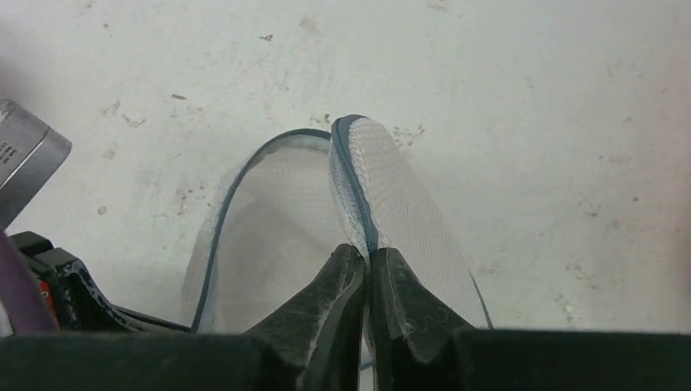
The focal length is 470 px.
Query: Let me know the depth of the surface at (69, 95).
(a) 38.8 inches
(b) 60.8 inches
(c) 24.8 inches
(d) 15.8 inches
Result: (d) 15.8 inches
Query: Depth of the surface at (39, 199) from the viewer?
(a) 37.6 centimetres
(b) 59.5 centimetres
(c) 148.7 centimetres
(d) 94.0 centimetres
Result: (a) 37.6 centimetres
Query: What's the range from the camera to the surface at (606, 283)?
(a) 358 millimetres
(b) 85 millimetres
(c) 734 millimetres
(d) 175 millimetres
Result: (a) 358 millimetres
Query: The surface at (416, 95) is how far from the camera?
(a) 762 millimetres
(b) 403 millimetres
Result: (b) 403 millimetres
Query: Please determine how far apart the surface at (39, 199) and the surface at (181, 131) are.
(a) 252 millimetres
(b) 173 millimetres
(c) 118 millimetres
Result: (c) 118 millimetres
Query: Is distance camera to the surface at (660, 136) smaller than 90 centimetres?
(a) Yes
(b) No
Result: (a) Yes
